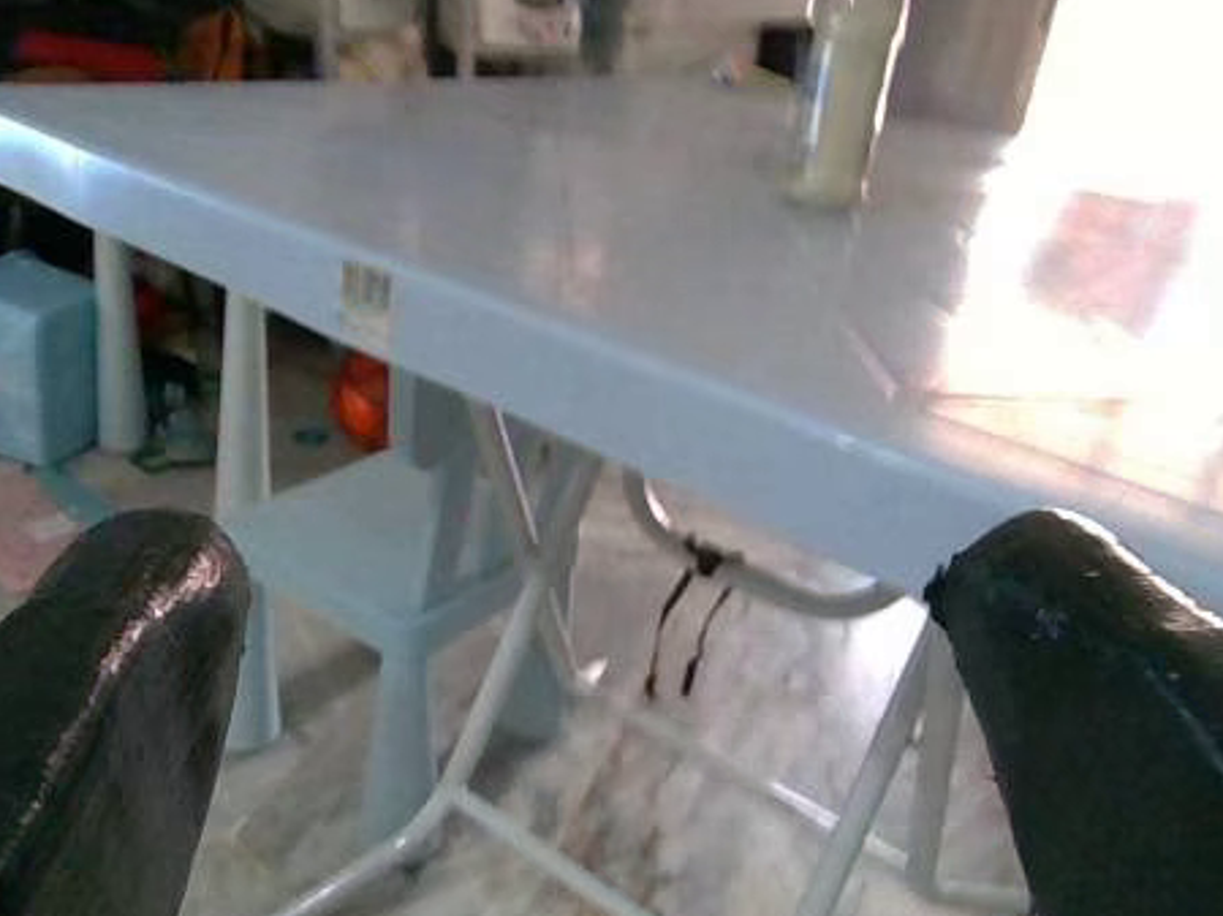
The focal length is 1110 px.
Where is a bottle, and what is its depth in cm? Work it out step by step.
Location: (860, 17)
Endpoints: (812, 54), (889, 69)
Span in the image = √((889 - 812)² + (69 - 54)²) = 78 px
Physical span ≈ 4.0 cm
Depth = focal length × physical span / span in the image = 1110 × 4.0 / 78 = 56.9 cm
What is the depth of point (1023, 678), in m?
0.089
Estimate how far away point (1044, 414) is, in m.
0.360
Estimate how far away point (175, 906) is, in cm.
9.0
